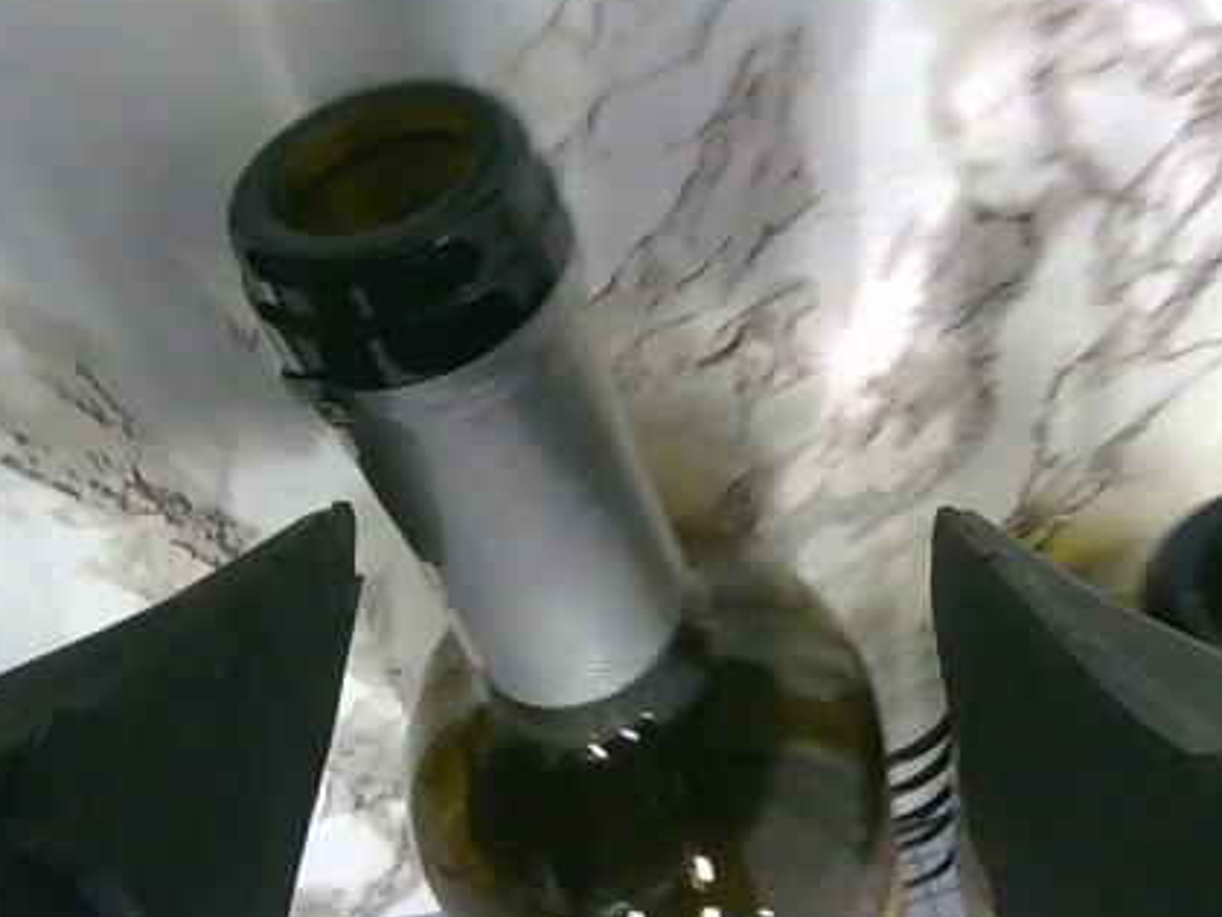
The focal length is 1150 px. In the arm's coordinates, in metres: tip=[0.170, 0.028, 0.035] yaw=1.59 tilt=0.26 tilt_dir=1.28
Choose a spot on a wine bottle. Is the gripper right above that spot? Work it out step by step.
Wine bottle: at (653, 769)
Going straight down, the gripper lands at: (645, 533)
Gap right in the picture ≈ -0.005 m
Gap up in the picture ≈ -0.009 m
Picture right, in the arm's axes = (cos(yaw), sin(yaw)) = (cos(1.59), sin(1.59)) = (-0.019, 1.000)
Picture up, in the arm's axes = (-sin(yaw), cos(yaw)) = (-1.000, -0.019)
Move = gap right · picture right + gap up · picture up = -0.005 · (-0.019, 1.000) + (-0.009) · (-1.000, -0.019) = (0.009, -0.005) m
Goal = tip + move = (0.170, 0.028) + (0.009, -0.005) = (0.179, 0.023) m
Distance to move = √(0.009² + (-0.005)²) = 0.010 m
Lined up (within 0.02 m)? 0.010 < 0.02, so yes
